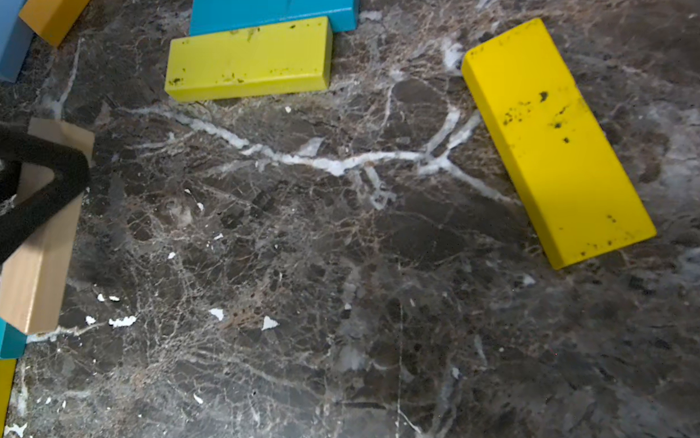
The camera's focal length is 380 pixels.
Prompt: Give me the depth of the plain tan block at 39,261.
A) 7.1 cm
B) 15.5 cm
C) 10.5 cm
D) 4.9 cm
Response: B

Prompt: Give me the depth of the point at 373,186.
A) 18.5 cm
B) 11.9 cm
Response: A

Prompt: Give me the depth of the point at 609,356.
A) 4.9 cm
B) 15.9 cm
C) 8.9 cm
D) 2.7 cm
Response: B

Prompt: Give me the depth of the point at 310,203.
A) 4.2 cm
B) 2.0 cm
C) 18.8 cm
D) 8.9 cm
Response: C

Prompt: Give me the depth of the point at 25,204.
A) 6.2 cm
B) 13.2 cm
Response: B

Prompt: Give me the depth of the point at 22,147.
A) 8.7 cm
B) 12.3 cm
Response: B

